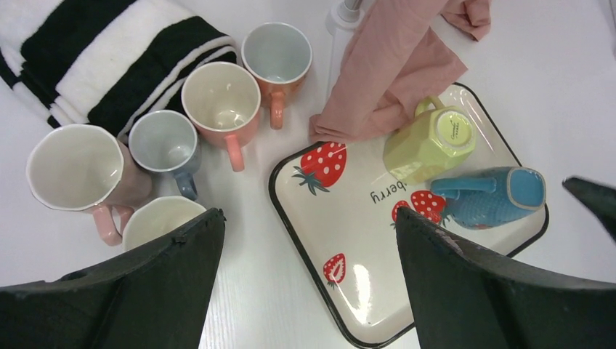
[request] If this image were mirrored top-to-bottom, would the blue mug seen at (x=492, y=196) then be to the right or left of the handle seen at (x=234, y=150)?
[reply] right
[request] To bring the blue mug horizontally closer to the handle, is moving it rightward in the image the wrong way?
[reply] yes
